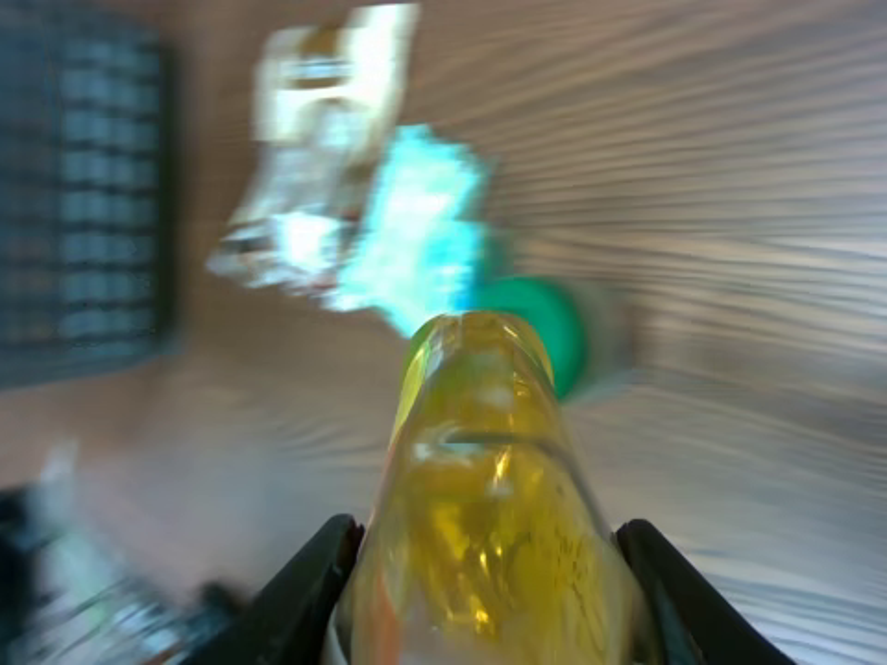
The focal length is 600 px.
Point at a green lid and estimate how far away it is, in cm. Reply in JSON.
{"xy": [533, 298], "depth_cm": 27.6}
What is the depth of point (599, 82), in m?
0.347
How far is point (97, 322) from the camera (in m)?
0.569
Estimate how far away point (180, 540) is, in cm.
64.7
